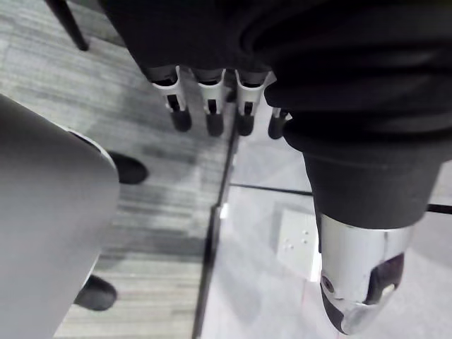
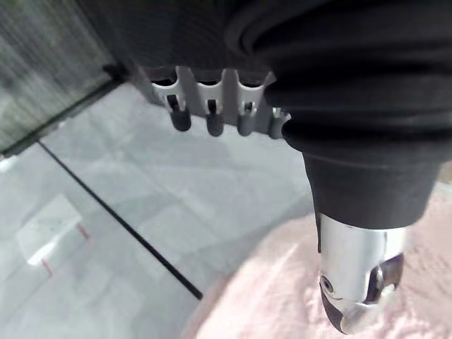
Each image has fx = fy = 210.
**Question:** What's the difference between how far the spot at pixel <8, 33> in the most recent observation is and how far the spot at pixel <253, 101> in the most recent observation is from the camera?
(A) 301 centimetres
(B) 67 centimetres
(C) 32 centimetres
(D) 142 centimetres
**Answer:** C

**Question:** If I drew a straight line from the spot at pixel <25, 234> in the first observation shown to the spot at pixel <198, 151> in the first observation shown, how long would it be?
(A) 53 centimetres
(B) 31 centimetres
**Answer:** A

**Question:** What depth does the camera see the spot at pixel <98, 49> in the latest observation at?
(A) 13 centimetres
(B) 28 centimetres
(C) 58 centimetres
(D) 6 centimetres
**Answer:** C

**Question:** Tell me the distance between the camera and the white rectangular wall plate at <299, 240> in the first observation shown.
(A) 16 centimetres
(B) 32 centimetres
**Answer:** B

